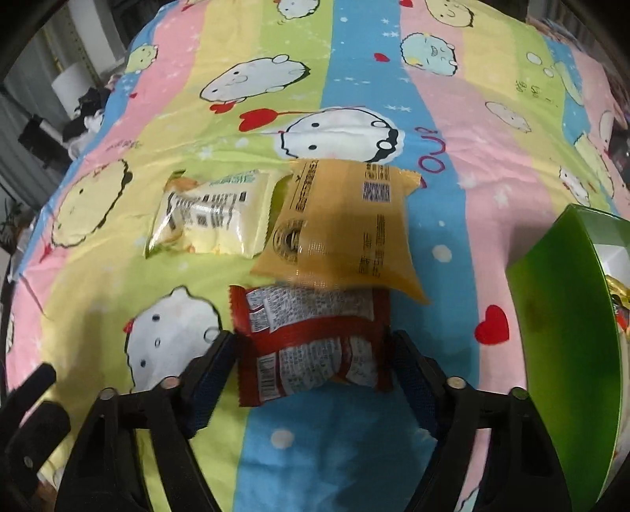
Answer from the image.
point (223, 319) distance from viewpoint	13 cm
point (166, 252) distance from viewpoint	15 cm
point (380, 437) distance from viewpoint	9 cm
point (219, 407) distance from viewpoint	10 cm
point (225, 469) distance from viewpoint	9 cm
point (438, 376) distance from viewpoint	7 cm
